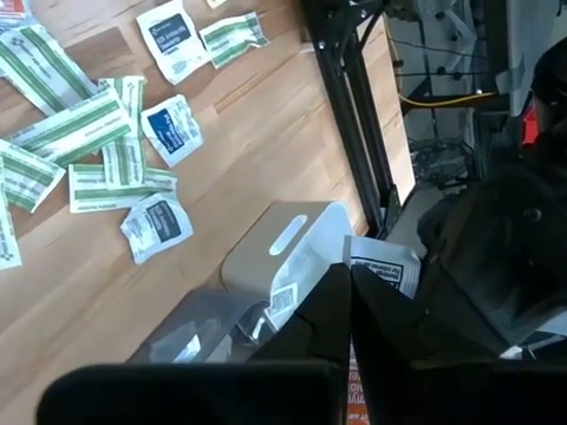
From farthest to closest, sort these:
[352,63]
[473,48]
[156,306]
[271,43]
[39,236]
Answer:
[473,48]
[352,63]
[271,43]
[156,306]
[39,236]

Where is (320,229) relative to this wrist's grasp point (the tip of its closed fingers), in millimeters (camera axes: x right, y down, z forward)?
(26, 2, 354)

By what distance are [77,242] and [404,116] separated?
2.432 metres

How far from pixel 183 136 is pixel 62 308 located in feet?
0.545

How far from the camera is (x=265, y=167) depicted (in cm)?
43.0

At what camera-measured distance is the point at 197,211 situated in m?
0.372

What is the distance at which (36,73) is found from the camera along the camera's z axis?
260mm

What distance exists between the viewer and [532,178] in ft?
0.374

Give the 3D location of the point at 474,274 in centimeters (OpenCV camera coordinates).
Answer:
(6.1, 2.0, 11.7)

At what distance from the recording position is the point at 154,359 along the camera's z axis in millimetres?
349

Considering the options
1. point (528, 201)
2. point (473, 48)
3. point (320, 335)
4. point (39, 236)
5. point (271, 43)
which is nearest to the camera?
point (320, 335)

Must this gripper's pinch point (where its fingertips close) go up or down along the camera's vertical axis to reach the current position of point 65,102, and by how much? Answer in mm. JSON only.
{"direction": "up", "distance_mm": 94}

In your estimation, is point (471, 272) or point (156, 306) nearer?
point (471, 272)

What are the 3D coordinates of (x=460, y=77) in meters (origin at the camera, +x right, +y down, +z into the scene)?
(1.445, -1.108, 2.997)

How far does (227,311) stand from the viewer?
1.082 ft

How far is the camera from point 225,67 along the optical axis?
371 mm

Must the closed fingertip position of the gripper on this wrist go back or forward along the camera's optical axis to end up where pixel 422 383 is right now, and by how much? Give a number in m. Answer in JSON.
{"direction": "back", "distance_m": 0.057}

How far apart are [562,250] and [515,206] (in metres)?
0.019

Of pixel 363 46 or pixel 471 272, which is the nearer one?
pixel 471 272

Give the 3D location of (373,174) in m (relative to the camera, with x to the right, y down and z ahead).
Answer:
(0.144, -0.061, 0.597)

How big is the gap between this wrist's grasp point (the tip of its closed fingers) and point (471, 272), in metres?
0.041

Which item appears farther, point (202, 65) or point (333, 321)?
point (202, 65)

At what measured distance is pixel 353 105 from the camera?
0.528 m

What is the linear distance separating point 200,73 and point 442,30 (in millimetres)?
3114

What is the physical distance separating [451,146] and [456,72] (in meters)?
1.379

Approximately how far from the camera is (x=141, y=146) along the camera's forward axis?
1.045ft

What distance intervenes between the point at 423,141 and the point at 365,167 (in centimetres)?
157.8
